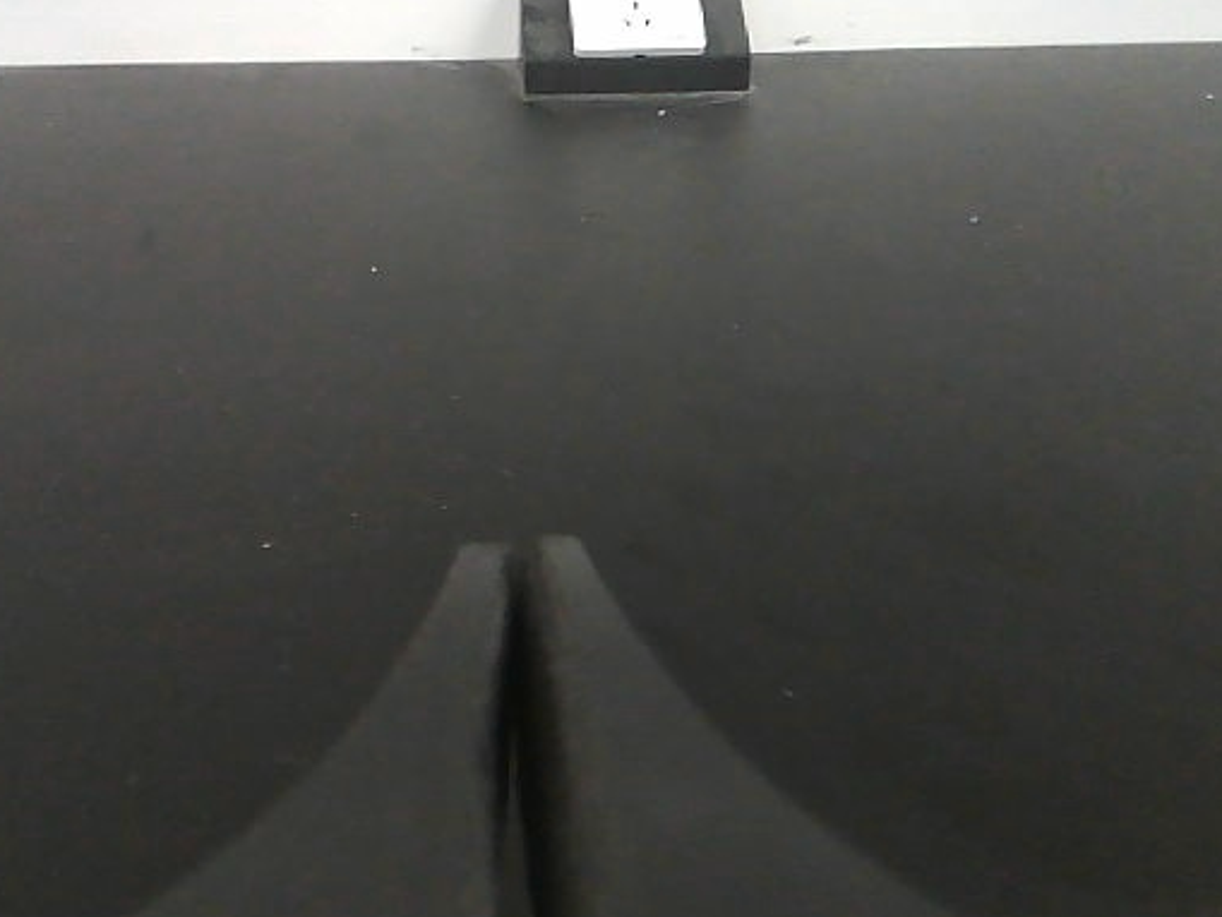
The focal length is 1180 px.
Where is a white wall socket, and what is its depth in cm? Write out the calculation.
Position in the image: (635, 6)
Edge pixels: (570, 6), (699, 6)
Size in pixels = 699 − 570 = 129 px
Actual size ≈ 8.6 cm
Depth = focal length × actual size ÷ size in pixels = 1180 × 8.6 ÷ 129 = 78.7 cm
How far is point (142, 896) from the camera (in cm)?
26.2
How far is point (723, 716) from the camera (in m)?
0.306
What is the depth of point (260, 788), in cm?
28.8
